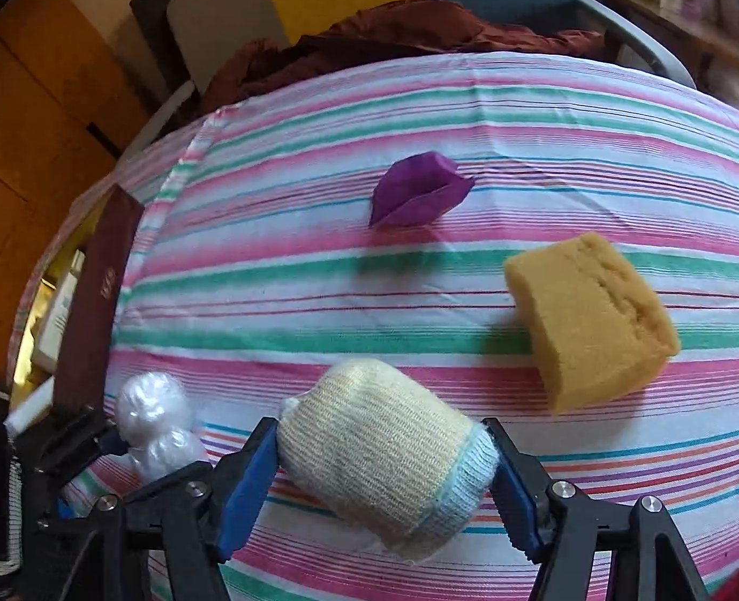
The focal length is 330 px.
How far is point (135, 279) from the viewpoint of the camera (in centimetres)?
26.6

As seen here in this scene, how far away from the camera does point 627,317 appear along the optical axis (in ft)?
0.30

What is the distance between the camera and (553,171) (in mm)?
176

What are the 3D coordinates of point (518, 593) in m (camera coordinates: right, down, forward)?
(0.060, 0.116, 0.082)

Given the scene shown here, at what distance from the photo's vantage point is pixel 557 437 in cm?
11.1

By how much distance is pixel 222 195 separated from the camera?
264mm

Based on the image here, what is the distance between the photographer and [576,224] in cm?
15.5

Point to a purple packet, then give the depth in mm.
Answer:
(420, 194), 155 mm

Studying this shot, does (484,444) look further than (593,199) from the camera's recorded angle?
No

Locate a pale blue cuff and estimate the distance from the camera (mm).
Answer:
(466,483), 80 mm

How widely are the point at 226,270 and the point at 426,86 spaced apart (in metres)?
0.24

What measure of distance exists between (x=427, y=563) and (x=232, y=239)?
235 millimetres

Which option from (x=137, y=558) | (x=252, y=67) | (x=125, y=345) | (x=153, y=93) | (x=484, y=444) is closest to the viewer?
(x=137, y=558)

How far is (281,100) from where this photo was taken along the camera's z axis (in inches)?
13.01

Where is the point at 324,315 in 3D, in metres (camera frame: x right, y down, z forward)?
(-0.024, 0.008, 0.173)

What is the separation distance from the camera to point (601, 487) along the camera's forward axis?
0.09 metres

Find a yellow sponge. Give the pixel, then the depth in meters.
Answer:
(588, 317), 0.097 meters

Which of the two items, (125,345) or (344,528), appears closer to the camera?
(344,528)

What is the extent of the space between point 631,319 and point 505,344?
59 mm
